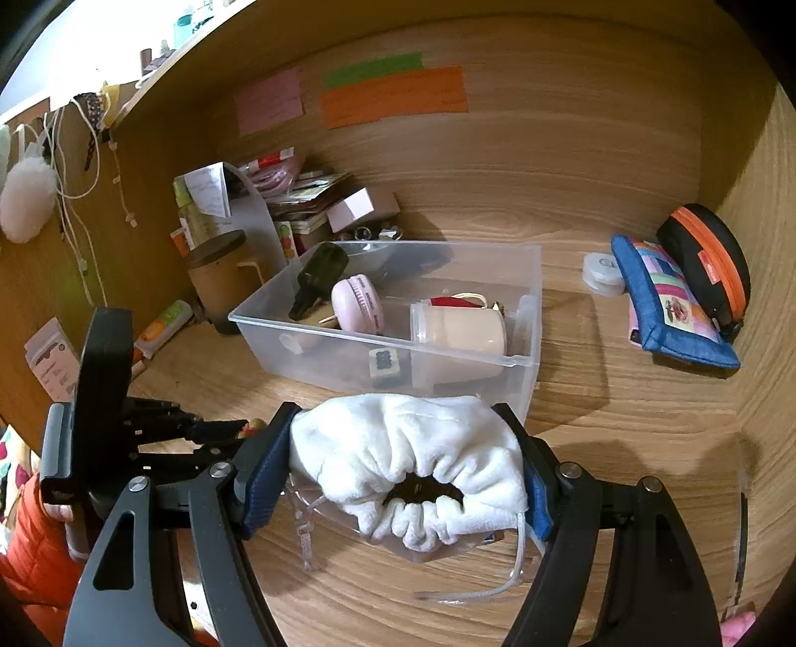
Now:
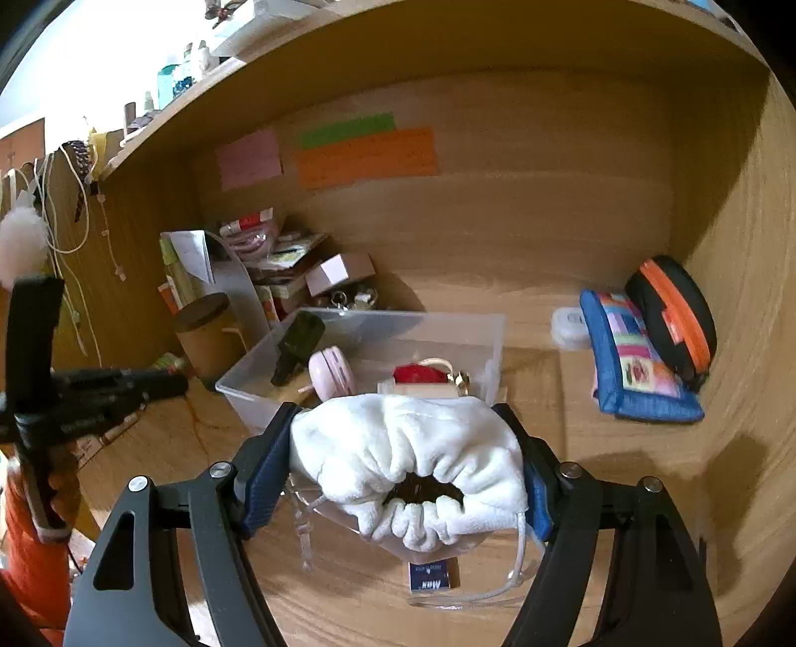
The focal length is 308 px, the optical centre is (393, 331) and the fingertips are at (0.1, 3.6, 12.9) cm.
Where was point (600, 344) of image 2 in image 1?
[636, 283]
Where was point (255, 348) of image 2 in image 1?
[272, 280]
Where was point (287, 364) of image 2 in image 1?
[307, 297]
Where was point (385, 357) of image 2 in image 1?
[412, 292]
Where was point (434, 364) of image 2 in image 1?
[466, 298]
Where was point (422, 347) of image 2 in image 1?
[453, 284]
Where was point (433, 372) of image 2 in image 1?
[466, 304]
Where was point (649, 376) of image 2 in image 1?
[689, 317]
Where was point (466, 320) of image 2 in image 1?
[502, 251]
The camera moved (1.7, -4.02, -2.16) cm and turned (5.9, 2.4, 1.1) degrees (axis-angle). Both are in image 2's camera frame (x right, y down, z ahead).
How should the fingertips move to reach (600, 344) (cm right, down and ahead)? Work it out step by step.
Same point in image 1: (636, 283)
Lens distortion: too large to triangulate
Estimated depth ≈ 26.3 cm
Right of the camera ≈ 21.2 cm
Down from the camera ≈ 1.3 cm
From the fingertips = (right, down, depth) - fingertips = (21.2, 1.3, 26.3) - (0.1, 3.6, 12.9) = (21.1, -2.3, 13.4) cm
Between the fingers? no
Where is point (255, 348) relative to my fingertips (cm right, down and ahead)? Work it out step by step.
Same point in image 1: (272, 280)
Lens distortion: too large to triangulate
Estimated depth ≈ 31.9 cm
Right of the camera ≈ -15.4 cm
Down from the camera ≈ 1.9 cm
From the fingertips = (right, down, depth) - fingertips = (-15.4, 1.9, 31.9) - (0.1, 3.6, 12.9) = (-15.5, -1.7, 19.0) cm
Between the fingers? no
